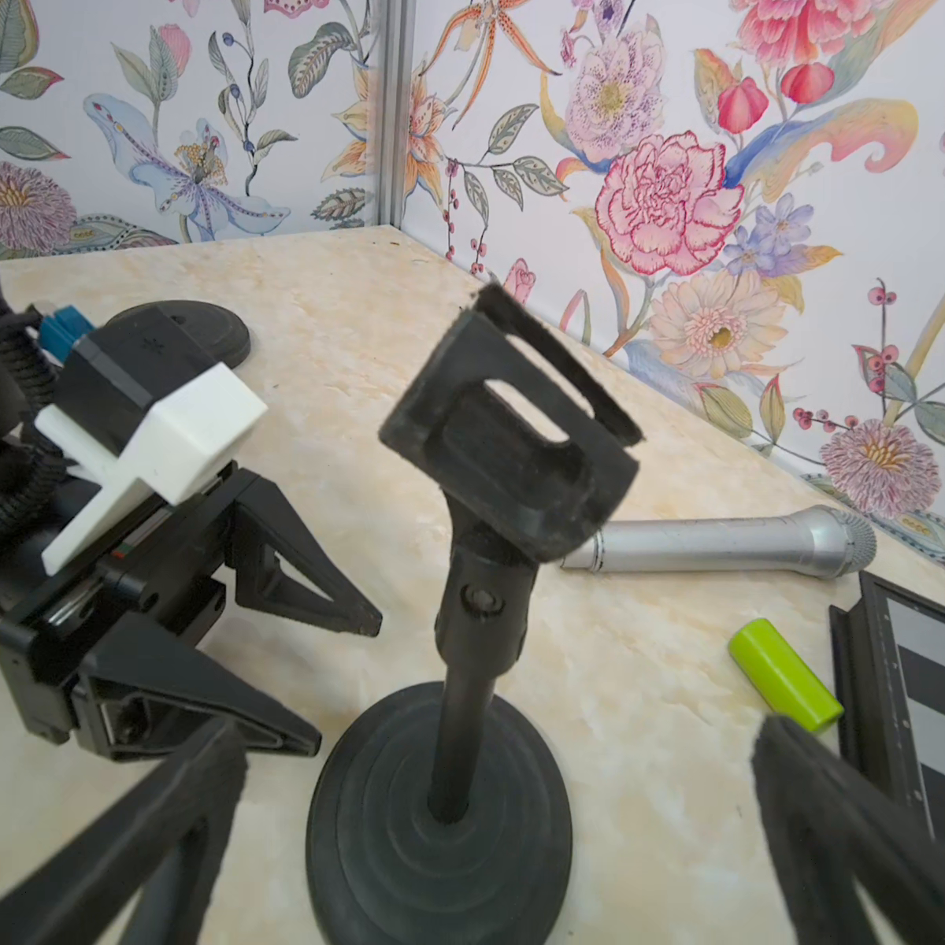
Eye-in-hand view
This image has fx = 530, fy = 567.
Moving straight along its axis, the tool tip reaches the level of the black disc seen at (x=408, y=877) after 4.8 centimeters.
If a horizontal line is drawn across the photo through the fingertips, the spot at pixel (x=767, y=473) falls above it.
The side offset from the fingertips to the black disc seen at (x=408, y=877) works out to 3.5 centimeters to the left.
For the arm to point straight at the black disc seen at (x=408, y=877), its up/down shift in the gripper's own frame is 13.2 centimeters down.
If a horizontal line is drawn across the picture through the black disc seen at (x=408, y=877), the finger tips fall above it.
